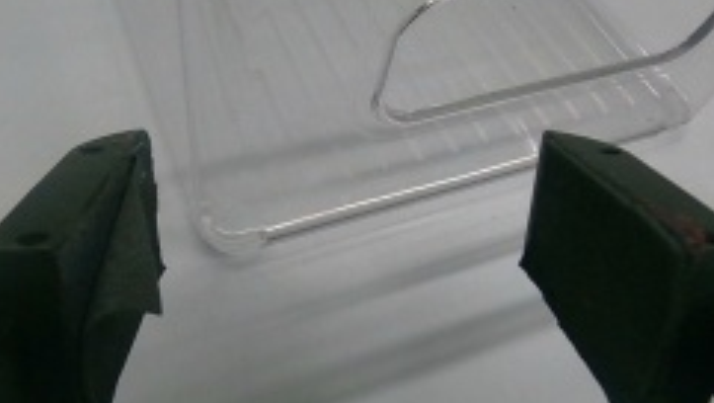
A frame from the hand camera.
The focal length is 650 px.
For the tray seen at (457, 57) and the point at (380, 105), whose distance to the camera is larger?
Answer: The tray seen at (457, 57).
What's the range from the camera to the point at (528, 57), in mm?
Answer: ~201 mm.
Judging by depth only, is the point at (288, 368) nearer to the viewer than the point at (371, 51)?
Answer: Nope.
Camera-to-point at (608, 211) range, in mm?
Answer: ~91 mm.
From this vantage point, how far off is the point at (333, 303), in mm?
Answer: ~150 mm.
Camera-to-point at (125, 51) range, in mm?
Answer: ~181 mm.
